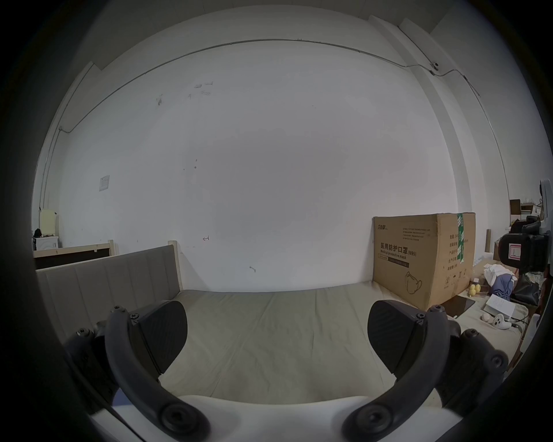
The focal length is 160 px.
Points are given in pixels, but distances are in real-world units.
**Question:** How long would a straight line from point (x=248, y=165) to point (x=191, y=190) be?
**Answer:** about 47.2 cm

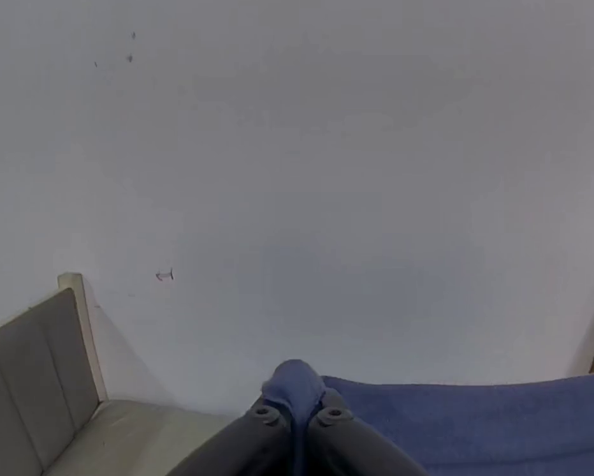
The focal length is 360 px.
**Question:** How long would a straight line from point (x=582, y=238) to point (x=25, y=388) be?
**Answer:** about 140.9 cm

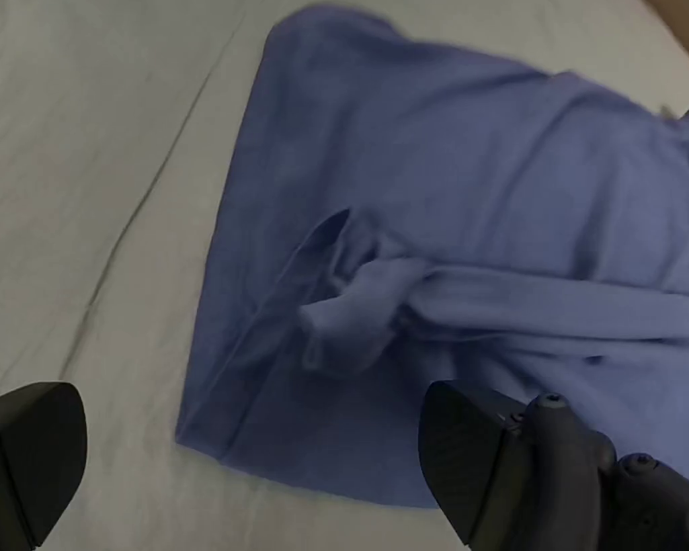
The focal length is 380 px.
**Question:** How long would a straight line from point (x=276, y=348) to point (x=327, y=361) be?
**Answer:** about 2.4 cm

